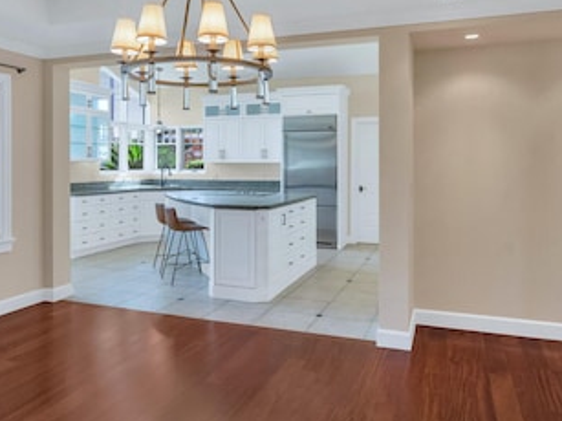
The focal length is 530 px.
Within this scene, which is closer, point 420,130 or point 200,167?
point 420,130

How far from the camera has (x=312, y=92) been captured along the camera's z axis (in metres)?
8.47

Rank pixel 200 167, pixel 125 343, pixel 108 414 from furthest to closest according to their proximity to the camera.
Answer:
1. pixel 200 167
2. pixel 125 343
3. pixel 108 414

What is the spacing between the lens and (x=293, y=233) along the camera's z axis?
240 inches

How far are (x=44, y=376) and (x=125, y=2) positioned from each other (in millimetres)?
2667

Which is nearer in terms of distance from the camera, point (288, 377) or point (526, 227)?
point (288, 377)

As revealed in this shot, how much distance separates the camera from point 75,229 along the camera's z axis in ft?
24.4

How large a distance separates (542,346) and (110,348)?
3196mm

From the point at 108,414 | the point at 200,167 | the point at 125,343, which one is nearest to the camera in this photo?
the point at 108,414

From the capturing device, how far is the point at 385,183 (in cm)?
393

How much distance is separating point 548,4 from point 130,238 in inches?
276

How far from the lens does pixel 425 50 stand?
436cm

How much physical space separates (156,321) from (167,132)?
5.97m

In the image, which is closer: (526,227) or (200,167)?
(526,227)

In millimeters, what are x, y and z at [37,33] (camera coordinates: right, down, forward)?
(-2034, -1469, 4333)

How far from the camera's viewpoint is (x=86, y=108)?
27.5 feet

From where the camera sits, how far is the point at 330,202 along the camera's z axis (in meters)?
8.43

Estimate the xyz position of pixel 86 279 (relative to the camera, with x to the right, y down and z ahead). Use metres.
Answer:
(-2.29, 0.81, 6.11)

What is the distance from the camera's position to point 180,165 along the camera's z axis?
9.85 m

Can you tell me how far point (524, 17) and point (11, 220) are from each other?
434 centimetres

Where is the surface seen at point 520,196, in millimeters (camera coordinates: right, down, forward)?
(1836, -102, 4265)

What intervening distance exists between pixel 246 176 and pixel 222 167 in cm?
47

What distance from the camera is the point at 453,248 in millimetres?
4435
